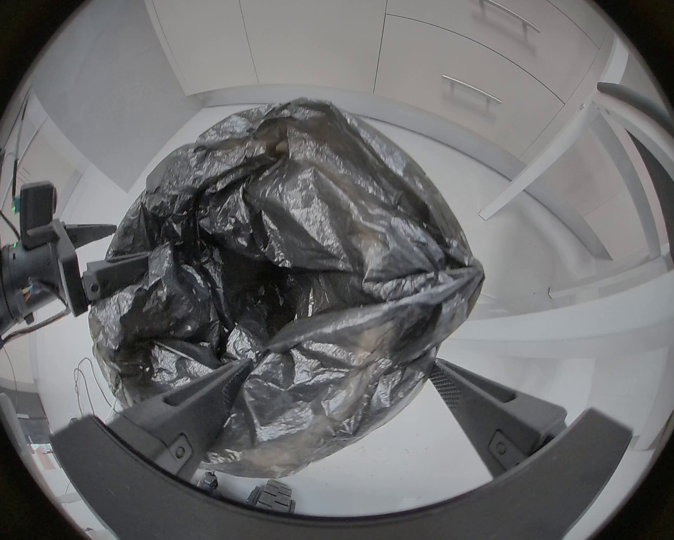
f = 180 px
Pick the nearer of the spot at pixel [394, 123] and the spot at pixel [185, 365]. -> The spot at pixel [185, 365].
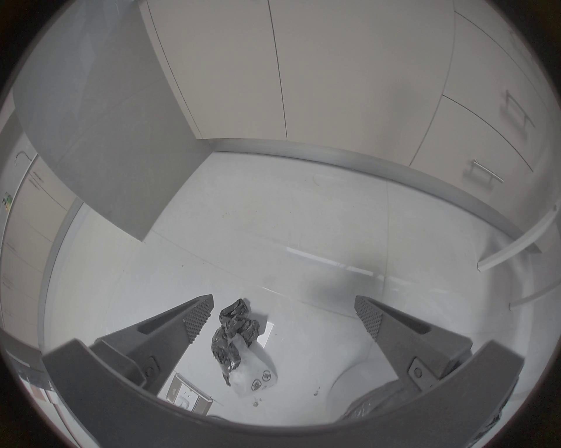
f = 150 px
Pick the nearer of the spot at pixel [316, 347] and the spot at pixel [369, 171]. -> The spot at pixel [316, 347].
